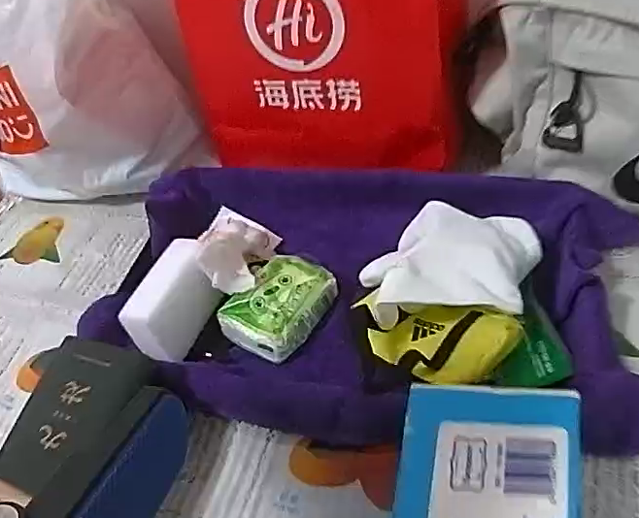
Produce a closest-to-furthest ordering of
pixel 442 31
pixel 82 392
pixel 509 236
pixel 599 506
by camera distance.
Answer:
pixel 599 506 < pixel 82 392 < pixel 509 236 < pixel 442 31

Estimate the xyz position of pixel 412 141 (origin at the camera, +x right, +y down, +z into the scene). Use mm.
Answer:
(75, -97, 484)

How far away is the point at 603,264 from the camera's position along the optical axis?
418 mm

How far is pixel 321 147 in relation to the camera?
1.701ft

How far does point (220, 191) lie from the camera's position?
52.1 cm

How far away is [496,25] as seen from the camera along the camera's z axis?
0.463 meters

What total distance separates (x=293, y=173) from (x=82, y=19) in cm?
23.0

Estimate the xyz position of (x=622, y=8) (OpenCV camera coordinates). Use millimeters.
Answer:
(213, -182, 363)

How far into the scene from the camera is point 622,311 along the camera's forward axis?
0.384 metres

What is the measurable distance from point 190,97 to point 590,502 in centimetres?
50.0

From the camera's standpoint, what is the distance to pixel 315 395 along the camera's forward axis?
342mm

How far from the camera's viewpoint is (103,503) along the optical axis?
0.086 m

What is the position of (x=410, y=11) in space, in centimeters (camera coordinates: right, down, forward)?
(6.2, -18.1, 40.8)

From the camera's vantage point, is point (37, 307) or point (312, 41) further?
point (37, 307)

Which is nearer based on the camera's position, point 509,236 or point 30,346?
point 509,236

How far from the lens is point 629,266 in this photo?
0.411 meters

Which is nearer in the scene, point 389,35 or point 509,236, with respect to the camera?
point 509,236

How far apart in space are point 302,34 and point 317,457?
31.0cm

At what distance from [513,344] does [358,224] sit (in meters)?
0.189

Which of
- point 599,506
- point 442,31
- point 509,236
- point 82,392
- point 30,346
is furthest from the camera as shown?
point 30,346

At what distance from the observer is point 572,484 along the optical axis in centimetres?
24.9

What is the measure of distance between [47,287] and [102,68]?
0.198 m
